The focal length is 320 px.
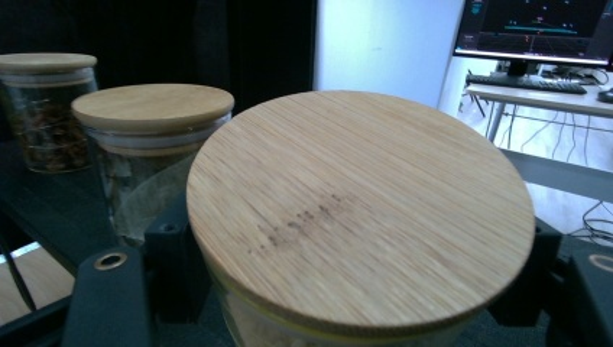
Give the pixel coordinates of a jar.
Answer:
(362, 217)

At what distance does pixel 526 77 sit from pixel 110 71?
5.894 ft

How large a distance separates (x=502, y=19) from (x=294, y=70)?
0.96 metres

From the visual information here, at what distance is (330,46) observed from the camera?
66.22 inches

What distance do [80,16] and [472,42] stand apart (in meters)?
1.58

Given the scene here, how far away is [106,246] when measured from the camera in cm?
17.9

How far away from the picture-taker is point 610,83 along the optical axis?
1361mm

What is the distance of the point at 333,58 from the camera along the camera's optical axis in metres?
1.71

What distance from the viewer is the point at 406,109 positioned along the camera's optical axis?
0.10 m

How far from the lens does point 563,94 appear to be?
4.009 ft

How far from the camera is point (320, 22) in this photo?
64.30 inches

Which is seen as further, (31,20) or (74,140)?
(31,20)

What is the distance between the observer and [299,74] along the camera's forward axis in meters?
1.59

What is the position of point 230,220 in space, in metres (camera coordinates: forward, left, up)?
(0.066, 0.016, -0.010)

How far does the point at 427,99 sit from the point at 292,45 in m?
0.73

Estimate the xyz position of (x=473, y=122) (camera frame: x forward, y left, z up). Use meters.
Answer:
(3.226, -1.731, 0.524)

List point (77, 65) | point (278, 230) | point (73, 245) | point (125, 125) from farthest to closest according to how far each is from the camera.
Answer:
point (77, 65), point (73, 245), point (125, 125), point (278, 230)

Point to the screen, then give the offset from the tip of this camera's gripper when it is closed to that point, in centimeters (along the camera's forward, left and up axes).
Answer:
[537, 29], offset (123.9, -99.5, 62.8)

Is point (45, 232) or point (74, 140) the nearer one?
point (45, 232)
